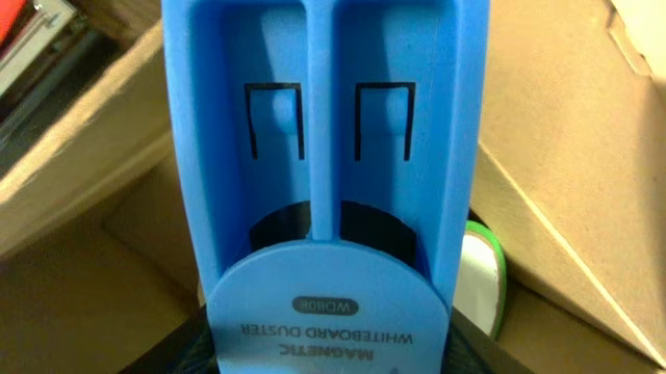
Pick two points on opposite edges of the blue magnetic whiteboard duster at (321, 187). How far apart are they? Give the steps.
Actual size: about 5.2 cm
Opposite edges: (182, 187), (469, 187)
Apparent size = 469 - 182 = 287 px
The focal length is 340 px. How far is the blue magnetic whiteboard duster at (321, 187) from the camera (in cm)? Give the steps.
Depth = focal length * actual size / apparent size = 340 * 5.2 / 287 = 6.2 cm
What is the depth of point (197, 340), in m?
0.068
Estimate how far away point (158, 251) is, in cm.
18.0
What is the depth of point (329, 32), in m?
0.055
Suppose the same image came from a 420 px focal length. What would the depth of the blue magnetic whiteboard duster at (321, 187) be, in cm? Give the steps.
Depth = focal length * actual size / apparent size = 420 * 5.2 / 287 = 7.6 cm
